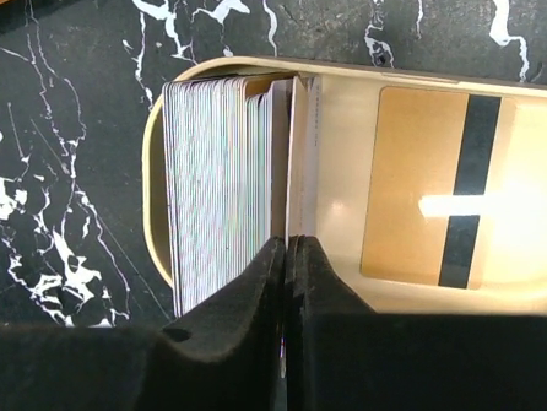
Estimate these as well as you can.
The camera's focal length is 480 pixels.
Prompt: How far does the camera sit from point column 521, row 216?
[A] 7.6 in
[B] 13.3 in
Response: A

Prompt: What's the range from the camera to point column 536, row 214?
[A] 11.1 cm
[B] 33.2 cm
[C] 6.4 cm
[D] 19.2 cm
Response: D

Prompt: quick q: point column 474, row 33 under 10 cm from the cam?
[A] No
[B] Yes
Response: A

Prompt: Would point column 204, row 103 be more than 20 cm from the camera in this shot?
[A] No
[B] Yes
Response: A

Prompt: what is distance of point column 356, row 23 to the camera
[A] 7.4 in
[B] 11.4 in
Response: A

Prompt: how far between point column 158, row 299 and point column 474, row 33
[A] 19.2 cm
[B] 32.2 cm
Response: A

